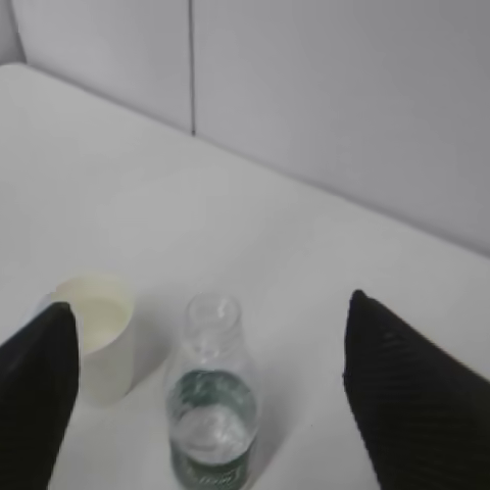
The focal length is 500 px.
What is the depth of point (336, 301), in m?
0.48
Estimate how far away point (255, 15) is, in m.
0.54
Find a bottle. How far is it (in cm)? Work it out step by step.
Position in the image: (210, 380)
Edges: (166, 395), (256, 389)
Size in the image = √((256 - 166)² + (395 - 389)²) = 90 px
Real size ≈ 5.3 cm
Distance from the camera = focal length · real size / size in the image = 500 · 5.3 / 90 = 29.4 cm
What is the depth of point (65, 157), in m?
0.67
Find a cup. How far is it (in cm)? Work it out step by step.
Position in the image: (102, 301)
Edges: (82, 275), (124, 395)
Size in the image = √((124 - 82)² + (395 - 275)²) = 127 px
Real size ≈ 10.4 cm
Distance from the camera = focal length · real size / size in the image = 500 · 10.4 / 127 = 40.9 cm
